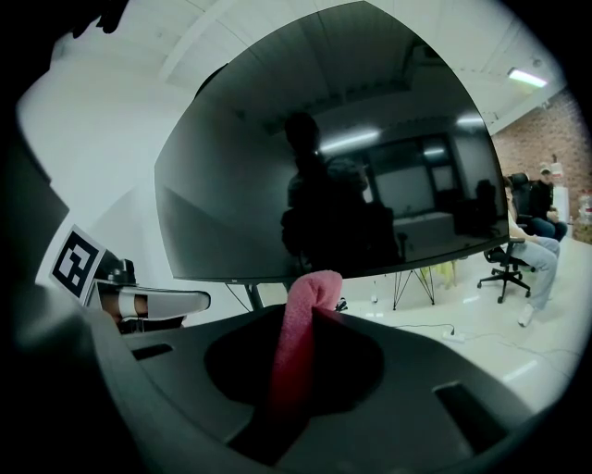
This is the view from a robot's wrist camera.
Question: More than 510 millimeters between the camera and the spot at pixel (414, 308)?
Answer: Yes

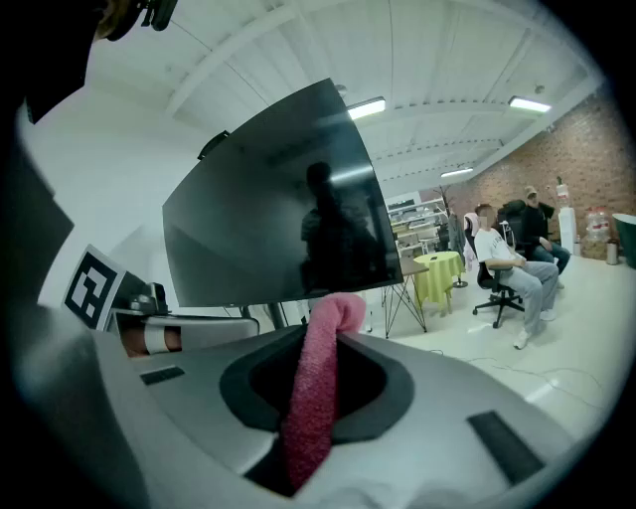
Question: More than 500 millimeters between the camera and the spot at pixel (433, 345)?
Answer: Yes

